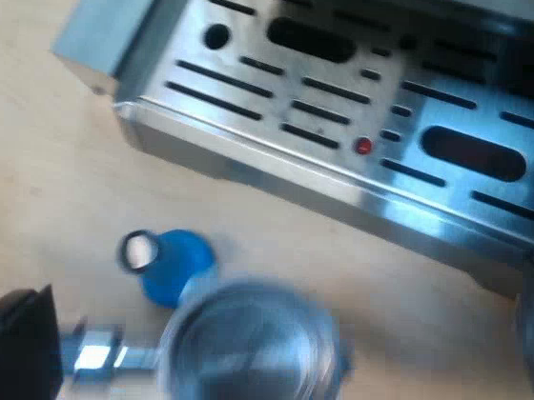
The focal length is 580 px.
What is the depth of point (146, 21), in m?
0.384
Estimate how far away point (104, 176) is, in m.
0.411
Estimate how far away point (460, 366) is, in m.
0.332
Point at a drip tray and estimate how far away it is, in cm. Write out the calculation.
Position in the image: (419, 119)
Opposite edges: (332, 214), (387, 4)
Size in the image = sqrt((387 - 332)^2 + (214 - 4)^2) = 217 px
True size ≈ 12.8 cm
Distance from the camera = focal length * true size / size in the image = 580 * 12.8 / 217 = 34.2 cm
